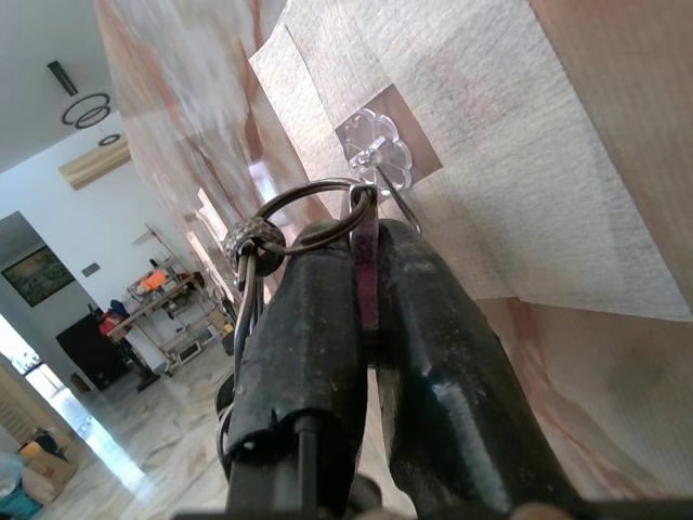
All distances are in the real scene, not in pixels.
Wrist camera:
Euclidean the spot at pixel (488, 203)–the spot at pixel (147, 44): 261 mm
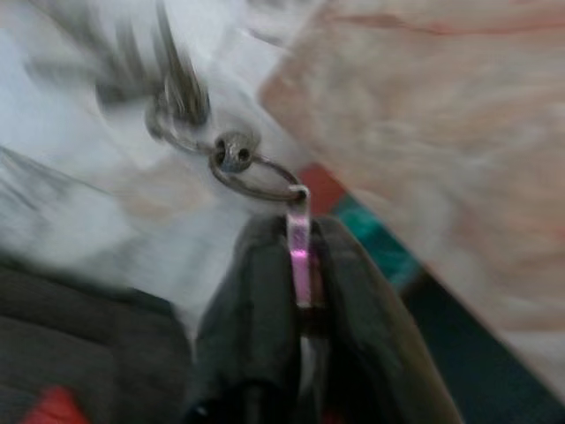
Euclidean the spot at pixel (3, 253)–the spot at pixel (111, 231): 239 mm
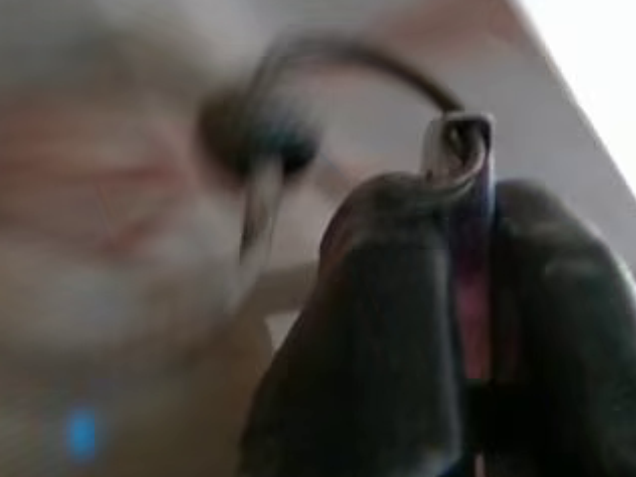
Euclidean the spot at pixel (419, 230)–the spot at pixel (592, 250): 16 mm
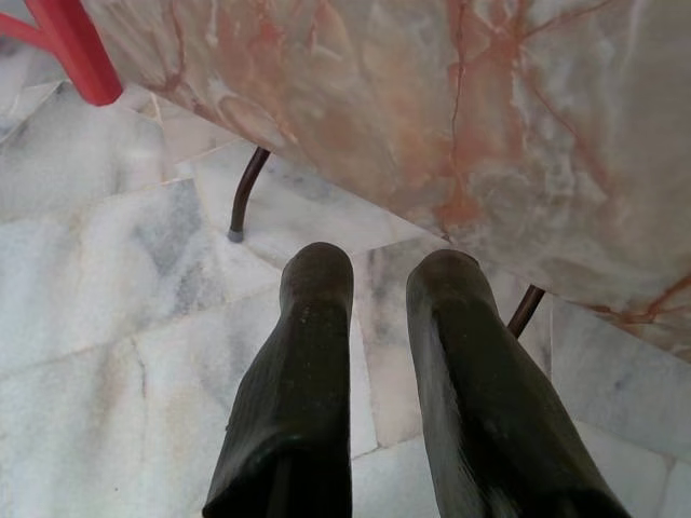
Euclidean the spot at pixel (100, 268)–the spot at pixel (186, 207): 173 mm
